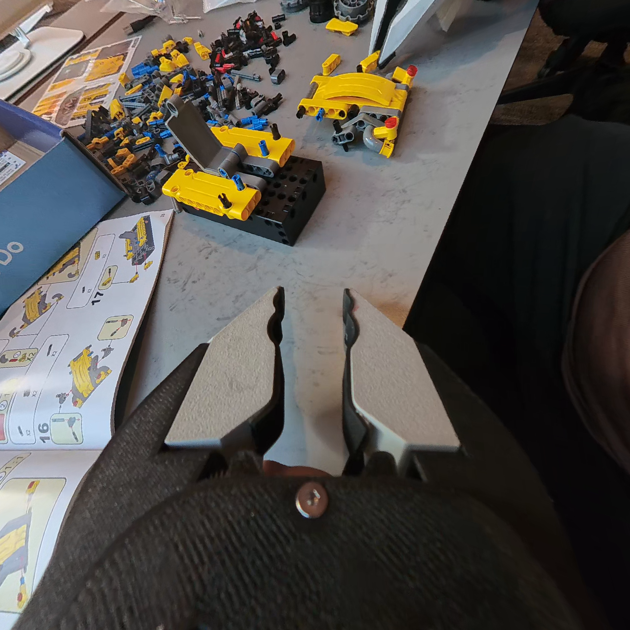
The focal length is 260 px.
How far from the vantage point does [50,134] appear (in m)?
0.20

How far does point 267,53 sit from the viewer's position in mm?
288

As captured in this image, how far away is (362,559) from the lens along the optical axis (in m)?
0.04

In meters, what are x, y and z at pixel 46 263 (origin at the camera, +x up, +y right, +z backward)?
(0.042, -0.220, -0.216)

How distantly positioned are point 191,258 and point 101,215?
0.11m

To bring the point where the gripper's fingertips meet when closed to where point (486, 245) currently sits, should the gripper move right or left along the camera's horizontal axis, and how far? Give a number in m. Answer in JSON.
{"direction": "right", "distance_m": 0.203}

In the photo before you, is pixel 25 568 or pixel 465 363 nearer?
pixel 25 568

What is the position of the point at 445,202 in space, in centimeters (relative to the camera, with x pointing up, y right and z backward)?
(7.6, 8.8, -17.9)

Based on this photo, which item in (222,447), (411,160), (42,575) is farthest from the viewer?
(411,160)

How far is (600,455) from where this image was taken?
0.639 ft

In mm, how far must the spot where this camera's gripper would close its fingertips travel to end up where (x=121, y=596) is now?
130

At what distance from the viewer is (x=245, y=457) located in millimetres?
59

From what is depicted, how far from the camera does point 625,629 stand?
0.519 ft

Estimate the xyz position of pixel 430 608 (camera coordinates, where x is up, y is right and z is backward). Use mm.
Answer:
(-43, 17, -38)

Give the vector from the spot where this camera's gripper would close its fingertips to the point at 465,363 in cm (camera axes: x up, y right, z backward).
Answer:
(-6.8, 16.6, -13.8)

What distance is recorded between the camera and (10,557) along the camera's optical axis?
0.12 m

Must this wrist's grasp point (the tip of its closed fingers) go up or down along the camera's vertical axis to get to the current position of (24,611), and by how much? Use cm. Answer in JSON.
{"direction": "down", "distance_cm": 6.1}

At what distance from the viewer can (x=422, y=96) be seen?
223 mm

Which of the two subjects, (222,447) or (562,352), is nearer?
(222,447)

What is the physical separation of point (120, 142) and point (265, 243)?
22.5 cm

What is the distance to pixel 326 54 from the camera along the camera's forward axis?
0.898ft

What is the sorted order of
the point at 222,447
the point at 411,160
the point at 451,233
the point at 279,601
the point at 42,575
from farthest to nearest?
the point at 451,233 > the point at 411,160 > the point at 42,575 > the point at 222,447 > the point at 279,601

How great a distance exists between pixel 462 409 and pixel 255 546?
0.06 meters

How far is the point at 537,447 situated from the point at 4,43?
952 mm

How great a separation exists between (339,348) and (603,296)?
0.22 metres

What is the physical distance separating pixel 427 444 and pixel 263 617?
0.04m

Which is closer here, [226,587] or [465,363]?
[226,587]
